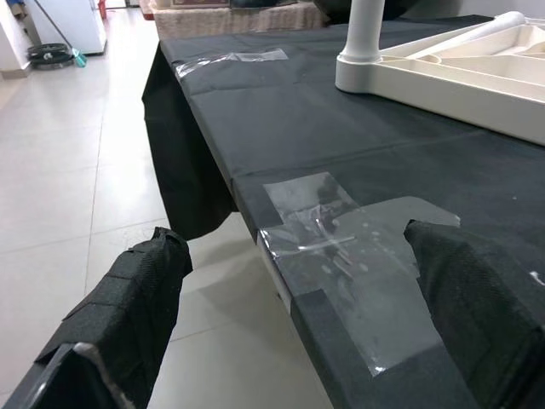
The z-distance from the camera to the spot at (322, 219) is 23.5 cm.
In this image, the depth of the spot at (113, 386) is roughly 6.4 cm.
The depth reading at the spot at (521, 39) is 58.8 cm.
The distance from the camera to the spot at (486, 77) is 36.5 cm.
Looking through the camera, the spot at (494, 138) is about 33.3 cm away.
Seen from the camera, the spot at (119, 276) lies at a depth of 7.5 cm.
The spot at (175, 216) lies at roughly 91.6 cm from the camera.
